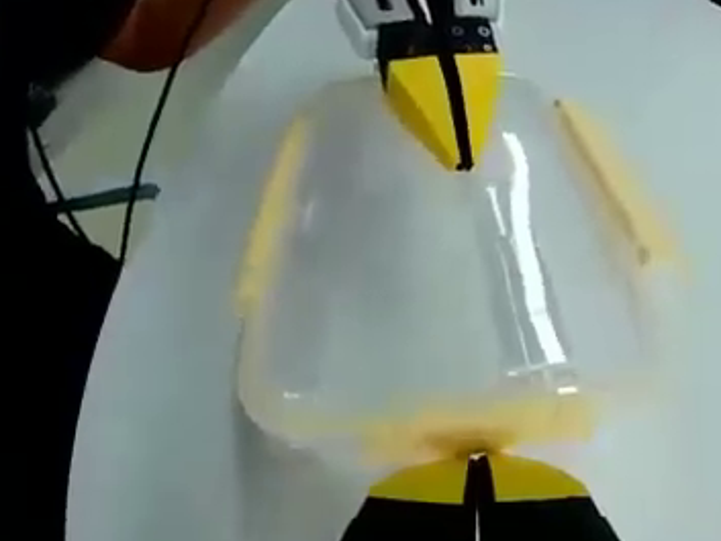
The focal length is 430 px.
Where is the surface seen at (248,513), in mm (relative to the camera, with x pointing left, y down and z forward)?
(57, 106, 168)

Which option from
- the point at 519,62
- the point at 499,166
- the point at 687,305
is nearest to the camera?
the point at 687,305

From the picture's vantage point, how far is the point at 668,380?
17.3 cm

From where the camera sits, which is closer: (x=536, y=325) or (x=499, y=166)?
(x=536, y=325)

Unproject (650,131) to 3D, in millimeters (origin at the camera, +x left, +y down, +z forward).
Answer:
(-260, -132, 317)

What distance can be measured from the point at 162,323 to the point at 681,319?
305mm

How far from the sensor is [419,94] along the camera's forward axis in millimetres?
160

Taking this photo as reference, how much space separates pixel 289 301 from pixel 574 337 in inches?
6.12

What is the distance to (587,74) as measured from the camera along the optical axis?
0.396 m

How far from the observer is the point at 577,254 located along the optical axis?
23.5cm

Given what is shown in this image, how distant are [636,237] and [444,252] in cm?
12.6

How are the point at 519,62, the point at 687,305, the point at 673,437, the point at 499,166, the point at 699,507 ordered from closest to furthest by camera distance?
the point at 699,507
the point at 673,437
the point at 687,305
the point at 499,166
the point at 519,62

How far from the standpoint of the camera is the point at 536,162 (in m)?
0.297

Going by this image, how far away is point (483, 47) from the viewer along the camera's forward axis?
161mm

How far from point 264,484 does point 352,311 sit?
101 mm

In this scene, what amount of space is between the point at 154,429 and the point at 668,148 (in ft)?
1.441

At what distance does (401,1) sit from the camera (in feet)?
0.546

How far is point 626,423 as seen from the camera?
0.166 metres

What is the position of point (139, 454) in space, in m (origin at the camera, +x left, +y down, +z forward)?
(0.122, 0.092, 0.191)

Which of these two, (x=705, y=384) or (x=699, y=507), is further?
(x=705, y=384)

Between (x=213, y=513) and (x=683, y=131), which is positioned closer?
(x=213, y=513)

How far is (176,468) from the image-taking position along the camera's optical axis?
185 mm

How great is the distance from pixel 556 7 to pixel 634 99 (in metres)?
0.360
